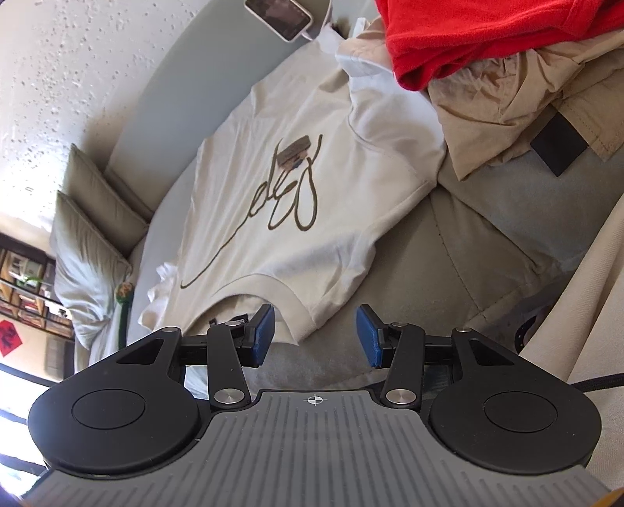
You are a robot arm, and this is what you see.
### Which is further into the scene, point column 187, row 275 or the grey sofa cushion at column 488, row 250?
Probably point column 187, row 275.

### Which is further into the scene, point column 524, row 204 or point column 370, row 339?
Probably point column 524, row 204.

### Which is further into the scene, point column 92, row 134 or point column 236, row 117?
Probably point column 92, row 134.

